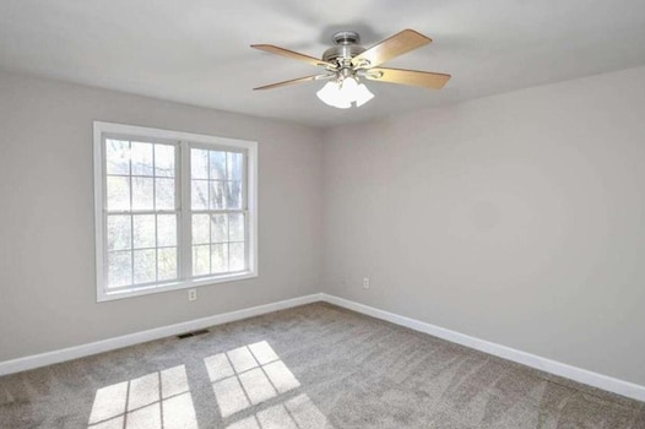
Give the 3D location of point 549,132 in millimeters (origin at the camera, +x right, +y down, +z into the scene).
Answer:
(1872, -671, 2974)

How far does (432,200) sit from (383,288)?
123 cm

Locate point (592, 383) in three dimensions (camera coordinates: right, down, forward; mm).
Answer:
(2057, 1279, 2795)

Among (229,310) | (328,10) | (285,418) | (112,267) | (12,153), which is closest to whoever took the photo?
(328,10)

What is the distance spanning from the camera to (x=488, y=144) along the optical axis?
337cm

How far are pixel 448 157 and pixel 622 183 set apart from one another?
4.76 feet

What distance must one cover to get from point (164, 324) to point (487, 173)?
11.4 ft

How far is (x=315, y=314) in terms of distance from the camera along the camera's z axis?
456 cm

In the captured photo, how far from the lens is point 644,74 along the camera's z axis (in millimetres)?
2492

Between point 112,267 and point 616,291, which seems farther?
point 112,267

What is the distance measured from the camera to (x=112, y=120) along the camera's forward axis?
349 cm

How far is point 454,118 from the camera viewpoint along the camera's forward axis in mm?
3601

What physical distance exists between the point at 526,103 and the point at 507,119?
7.9 inches

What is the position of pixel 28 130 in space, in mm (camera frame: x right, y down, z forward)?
(-2343, -677, 3124)

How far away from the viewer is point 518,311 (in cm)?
324

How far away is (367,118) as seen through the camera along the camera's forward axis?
4.37 meters

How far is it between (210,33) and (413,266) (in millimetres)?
2974

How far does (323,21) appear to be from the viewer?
1.98 meters

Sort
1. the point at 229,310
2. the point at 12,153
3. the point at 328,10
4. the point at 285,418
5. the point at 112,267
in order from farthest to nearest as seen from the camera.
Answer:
the point at 229,310, the point at 112,267, the point at 12,153, the point at 285,418, the point at 328,10

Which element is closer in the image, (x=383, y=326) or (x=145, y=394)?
(x=145, y=394)

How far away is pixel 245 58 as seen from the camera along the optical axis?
2558 mm

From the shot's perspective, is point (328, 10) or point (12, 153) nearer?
point (328, 10)

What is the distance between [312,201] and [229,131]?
4.69ft
